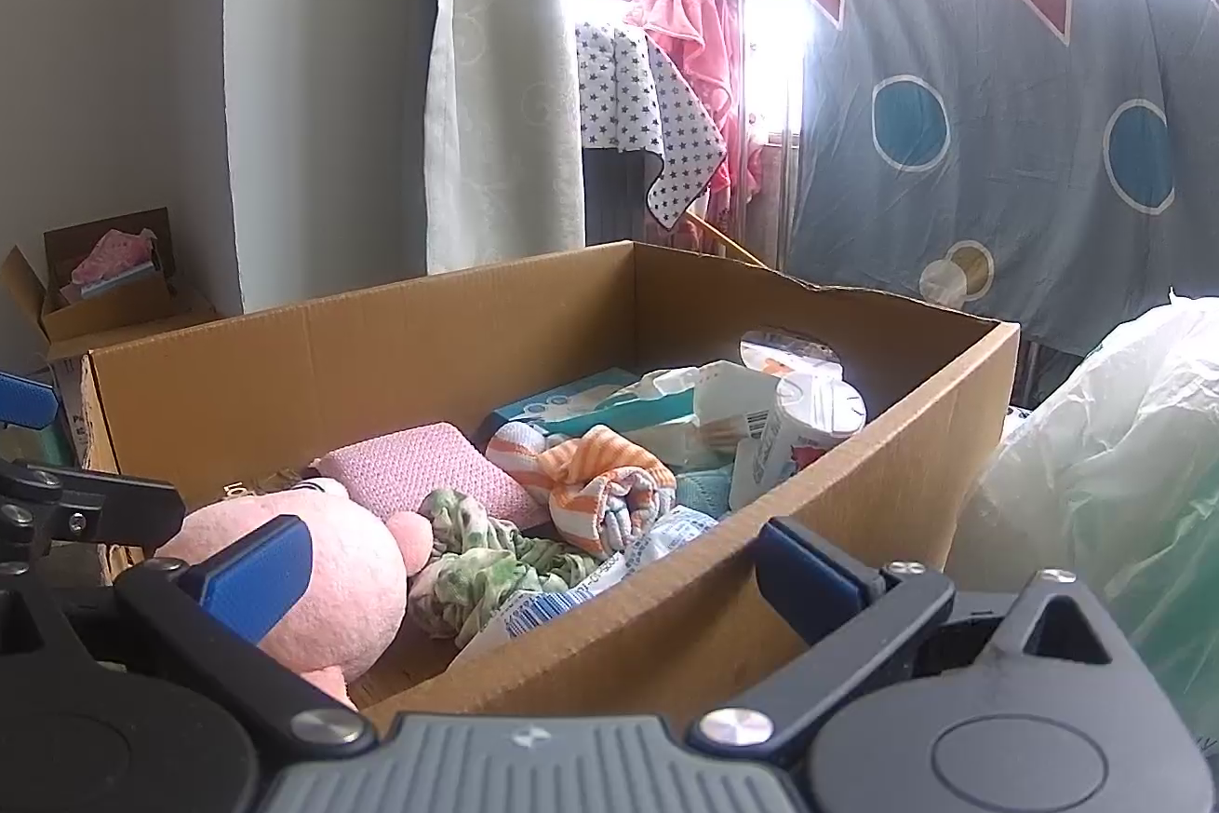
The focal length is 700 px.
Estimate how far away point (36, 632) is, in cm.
7.2
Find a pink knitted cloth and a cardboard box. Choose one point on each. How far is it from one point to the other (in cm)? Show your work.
Pink knitted cloth: pixel (389, 475), depth ≈ 33.2 cm
Cardboard box: pixel (239, 399), depth ≈ 37.4 cm
Offset across the image ≈ 10.3 cm
Depth offset = 37.4 - 33.2 = 4.2 cm
Total distance = sqrt(offset across the image^2 + depth offset^2) = sqrt(10.3^2 + 4.2^2) = 11.1 cm
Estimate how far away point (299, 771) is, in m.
0.058
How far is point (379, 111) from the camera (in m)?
0.739
